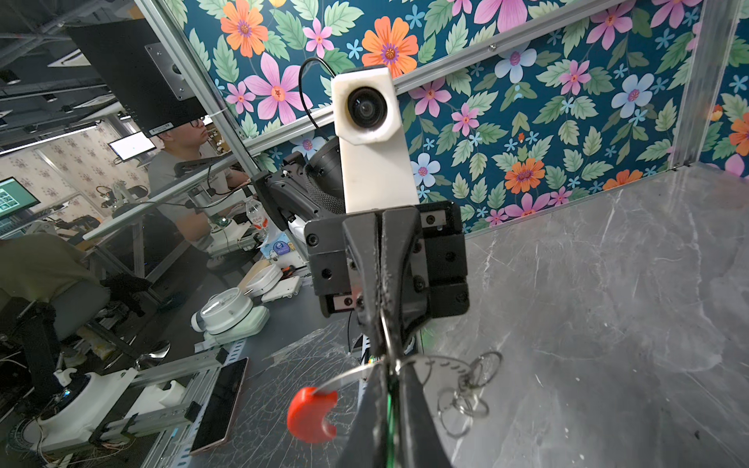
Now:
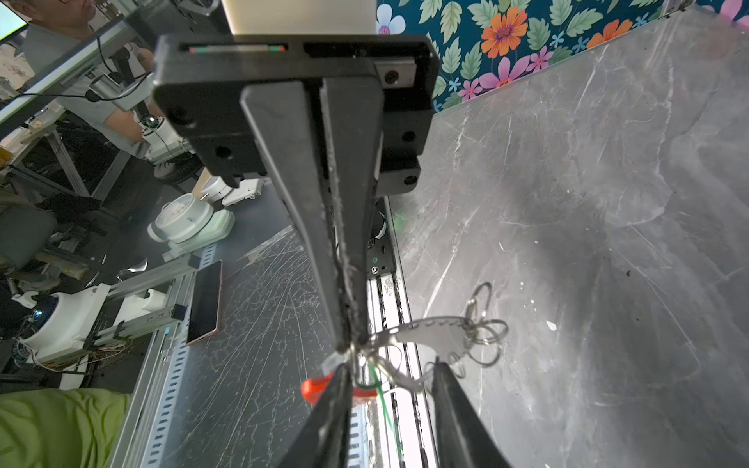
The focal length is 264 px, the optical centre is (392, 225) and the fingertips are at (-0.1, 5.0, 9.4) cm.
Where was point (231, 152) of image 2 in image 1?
[331, 273]
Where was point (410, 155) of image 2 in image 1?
[457, 276]
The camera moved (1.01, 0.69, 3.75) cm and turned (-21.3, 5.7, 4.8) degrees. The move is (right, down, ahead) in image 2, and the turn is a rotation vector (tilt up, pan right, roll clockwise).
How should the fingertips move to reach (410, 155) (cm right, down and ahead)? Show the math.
Same point in image 1: (457, 276)
Lens distortion: small, but non-square pixels can throw off triangulation
Depth: about 13.7 cm
Right of the camera = (x - centre x) * depth / focal length = (410 - 392) * 13.7 / 264 = 0.9 cm
Down from the camera = (y - centre y) * depth / focal length = (155 - 225) * 13.7 / 264 = -3.6 cm
Offset = (right, down, depth) - fingertips = (0.9, -3.6, 13.7) - (-0.1, 5.0, 9.4) = (1.0, -8.6, 4.3) cm
Between the fingers? no
